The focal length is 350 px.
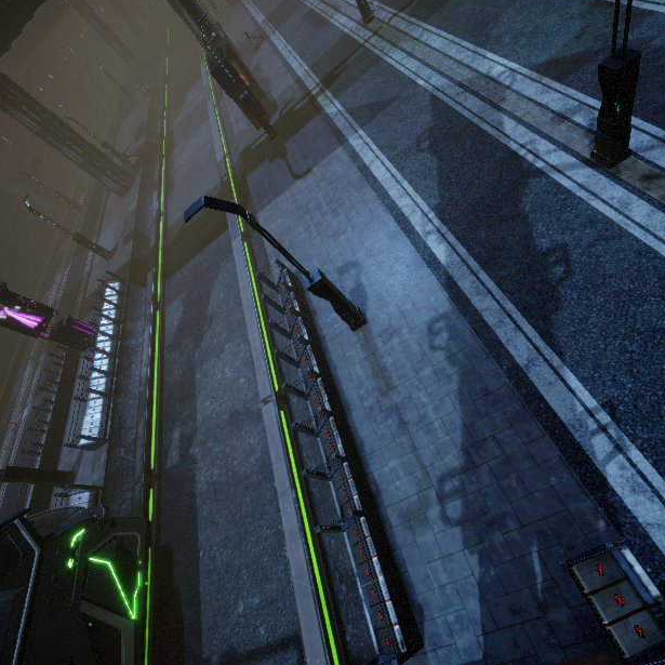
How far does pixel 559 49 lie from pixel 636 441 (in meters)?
12.2

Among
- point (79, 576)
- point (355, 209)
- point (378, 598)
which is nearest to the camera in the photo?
point (378, 598)

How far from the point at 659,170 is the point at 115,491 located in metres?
20.1

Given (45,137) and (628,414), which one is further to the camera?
(45,137)

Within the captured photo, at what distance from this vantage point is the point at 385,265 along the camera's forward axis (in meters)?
11.1

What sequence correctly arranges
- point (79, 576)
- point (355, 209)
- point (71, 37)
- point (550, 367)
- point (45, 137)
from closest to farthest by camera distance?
point (550, 367) < point (79, 576) < point (355, 209) < point (45, 137) < point (71, 37)

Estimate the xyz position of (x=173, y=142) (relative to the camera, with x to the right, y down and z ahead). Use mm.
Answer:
(-15301, -18289, 33252)

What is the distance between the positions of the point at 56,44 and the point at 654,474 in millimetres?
94004

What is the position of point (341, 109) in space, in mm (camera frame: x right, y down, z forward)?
(412, -10755, 16778)

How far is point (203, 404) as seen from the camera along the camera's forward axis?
47.5 feet

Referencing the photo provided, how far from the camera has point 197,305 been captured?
1815 cm

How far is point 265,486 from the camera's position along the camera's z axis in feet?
36.7

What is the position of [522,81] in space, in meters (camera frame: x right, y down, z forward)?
(6.19, -8.16, 11.36)

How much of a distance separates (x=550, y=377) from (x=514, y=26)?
44.1 feet

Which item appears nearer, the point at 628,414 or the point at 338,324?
the point at 628,414

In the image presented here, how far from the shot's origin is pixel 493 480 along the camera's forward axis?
7.07 meters

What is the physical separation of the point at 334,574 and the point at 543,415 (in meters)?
6.44

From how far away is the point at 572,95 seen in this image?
10108 millimetres

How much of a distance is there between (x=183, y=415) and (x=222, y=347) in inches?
131

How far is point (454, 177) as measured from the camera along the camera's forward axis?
36.5ft

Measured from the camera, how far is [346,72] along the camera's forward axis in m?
18.1

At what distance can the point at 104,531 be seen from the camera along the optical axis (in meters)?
10.6

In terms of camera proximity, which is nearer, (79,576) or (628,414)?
(628,414)
